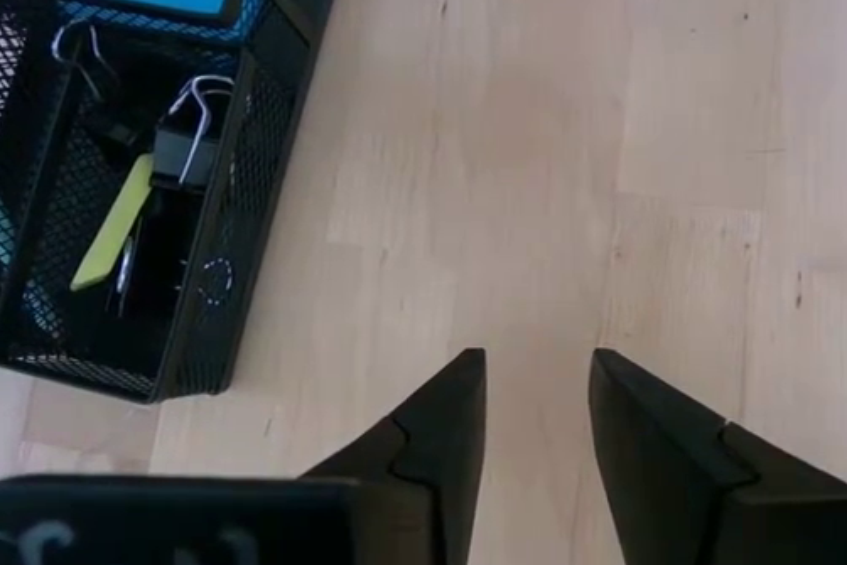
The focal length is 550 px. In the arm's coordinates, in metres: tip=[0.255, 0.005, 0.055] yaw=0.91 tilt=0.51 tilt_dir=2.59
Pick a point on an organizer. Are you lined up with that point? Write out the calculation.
Organizer: at (203, 294)
Spot straight below the gripper: (522, 376)
Error right in the picture ≈ -0.095 m
Error up in the picture ≈ 0.024 m
Picture right, in the arm's axes = (cos(yaw), sin(yaw)) = (cos(0.91), sin(0.91)) = (0.614, 0.790)
Picture up, in the arm's axes = (-sin(yaw), cos(yaw)) = (-0.790, 0.614)
Move = error right × picture right + error up × picture up = -0.095 × (0.614, 0.790) + 0.024 × (-0.790, 0.614) = (-0.077, -0.060) m
Goal = tip + move = (0.255, 0.005) + (-0.077, -0.060) = (0.178, -0.055) m
Distance to move = √((-0.077)² + (-0.060)²) = 0.098 m
Lined up (within 0.02 m)? 0.098 ≥ 0.02, so no
